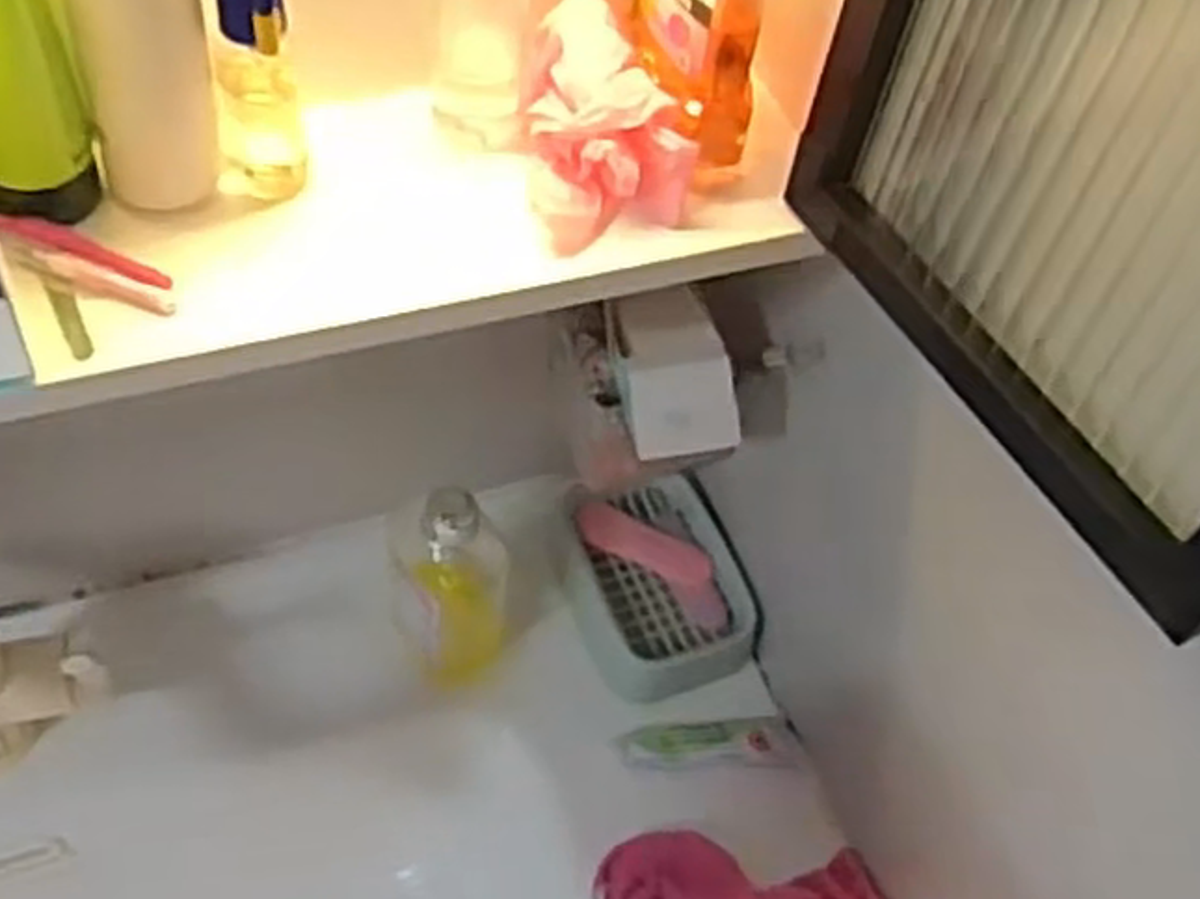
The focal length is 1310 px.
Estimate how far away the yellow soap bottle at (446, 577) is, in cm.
67.8
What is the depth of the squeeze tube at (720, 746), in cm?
70.1
